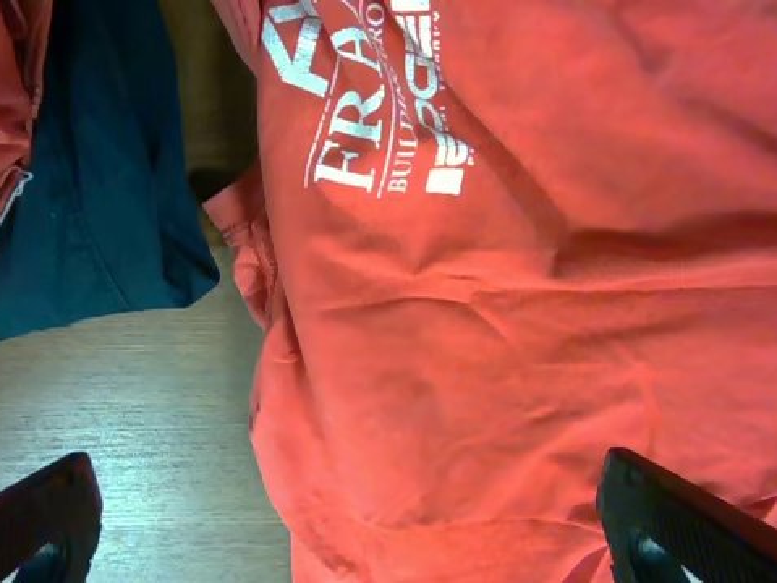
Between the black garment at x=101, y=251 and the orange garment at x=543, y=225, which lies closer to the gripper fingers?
The black garment, it's closer.

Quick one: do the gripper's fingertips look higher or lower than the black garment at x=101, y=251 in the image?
In the image, the gripper's fingertips appear lower than the black garment at x=101, y=251.

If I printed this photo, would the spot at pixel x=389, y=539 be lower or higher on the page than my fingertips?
The spot at pixel x=389, y=539 is lower in the photo.

